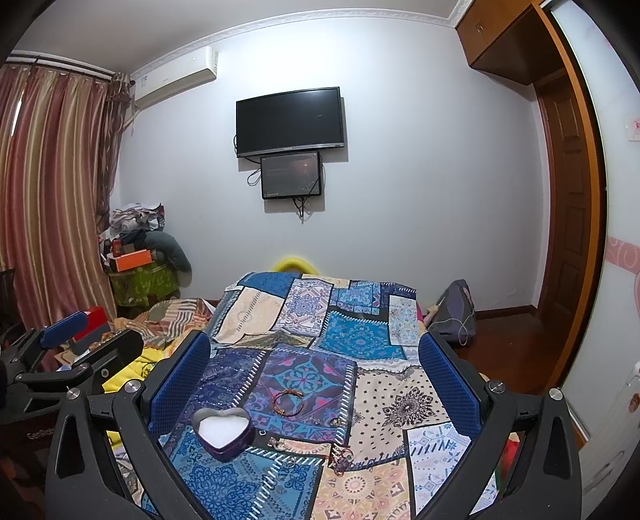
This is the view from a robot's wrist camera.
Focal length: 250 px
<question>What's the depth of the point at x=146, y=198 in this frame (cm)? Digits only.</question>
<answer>176.3</answer>
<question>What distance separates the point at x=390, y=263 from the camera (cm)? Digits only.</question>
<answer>164.5</answer>
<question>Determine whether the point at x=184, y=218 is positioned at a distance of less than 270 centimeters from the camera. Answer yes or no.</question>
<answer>Yes</answer>
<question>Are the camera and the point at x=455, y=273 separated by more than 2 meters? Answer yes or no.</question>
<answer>No</answer>
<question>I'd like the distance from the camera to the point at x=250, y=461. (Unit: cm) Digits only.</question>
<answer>27.6</answer>
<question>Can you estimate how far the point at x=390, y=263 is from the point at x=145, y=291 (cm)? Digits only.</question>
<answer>173.8</answer>
